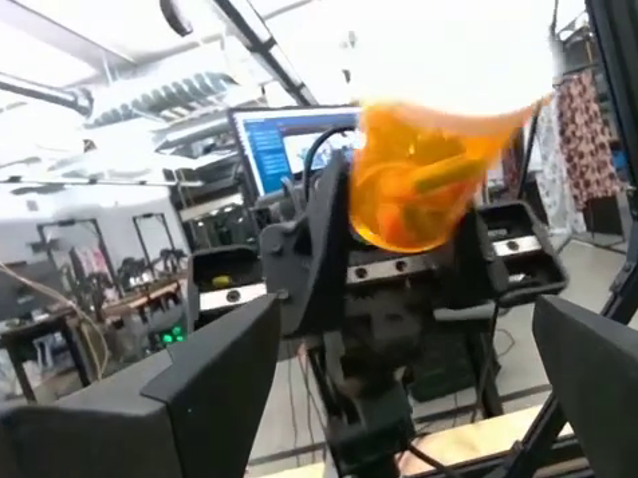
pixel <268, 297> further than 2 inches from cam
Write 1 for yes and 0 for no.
1
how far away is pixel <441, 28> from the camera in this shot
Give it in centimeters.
roughly 9.9 centimeters
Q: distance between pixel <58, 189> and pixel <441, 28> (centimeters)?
roughly 562.8 centimeters
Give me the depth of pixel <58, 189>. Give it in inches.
roughly 194.9 inches
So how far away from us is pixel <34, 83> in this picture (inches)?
roughly 175.2 inches
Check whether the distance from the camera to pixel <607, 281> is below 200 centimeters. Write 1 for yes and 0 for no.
0
